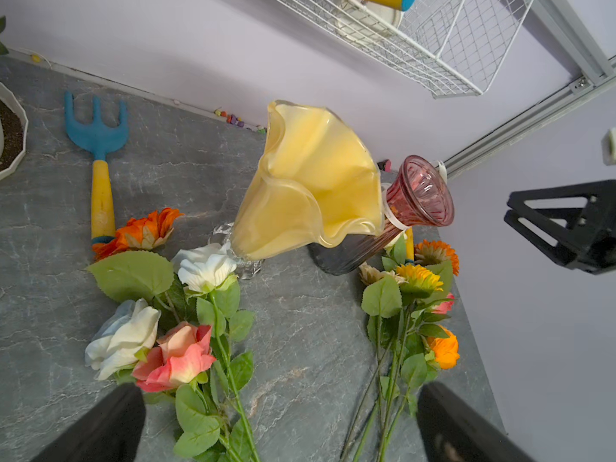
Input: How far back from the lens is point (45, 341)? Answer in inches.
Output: Somewhere near 10.4 inches.
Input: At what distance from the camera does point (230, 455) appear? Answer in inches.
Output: Somewhere near 12.5 inches.
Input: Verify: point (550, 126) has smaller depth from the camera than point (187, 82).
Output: no
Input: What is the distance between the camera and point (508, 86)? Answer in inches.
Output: Approximately 25.7 inches.
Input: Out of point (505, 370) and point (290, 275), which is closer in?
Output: Point (290, 275), it seems.
